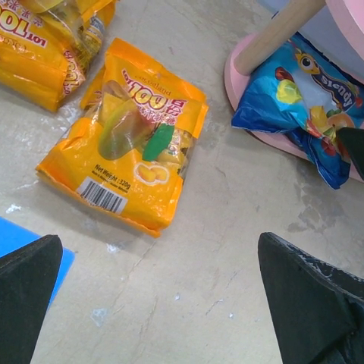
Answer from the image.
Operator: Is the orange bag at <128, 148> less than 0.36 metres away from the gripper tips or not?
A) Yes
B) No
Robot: A) Yes
